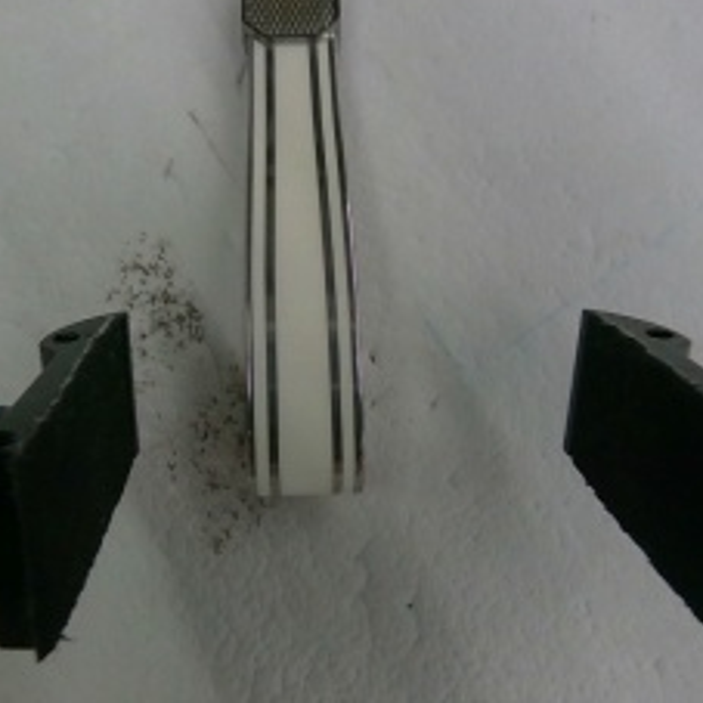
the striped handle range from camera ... 10 centimeters
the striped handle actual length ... 7 centimeters
